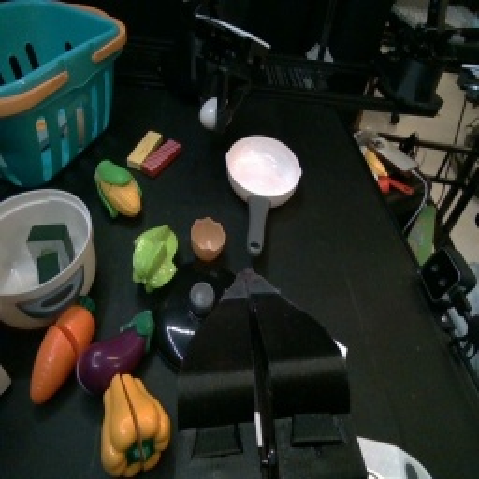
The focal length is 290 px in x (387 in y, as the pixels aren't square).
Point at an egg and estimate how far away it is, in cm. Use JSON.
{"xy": [214, 113], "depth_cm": 43.5}
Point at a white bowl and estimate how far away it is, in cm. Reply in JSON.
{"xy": [14, 304], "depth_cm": 25.7}
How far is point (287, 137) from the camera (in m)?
0.563
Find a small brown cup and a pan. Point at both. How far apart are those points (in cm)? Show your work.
Small brown cup: pixel (206, 238), depth ≈ 36.4 cm
Pan: pixel (261, 169), depth ≈ 48.3 cm
Difference across the image ≈ 11.5 cm
Depth difference = 48.3 - 36.4 = 11.9 cm
Straight-line distance = √(difference across the image² + depth difference²) = √(11.5² + 11.9²) = 16.5 cm
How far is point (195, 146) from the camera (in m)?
0.514
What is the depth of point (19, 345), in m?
0.285
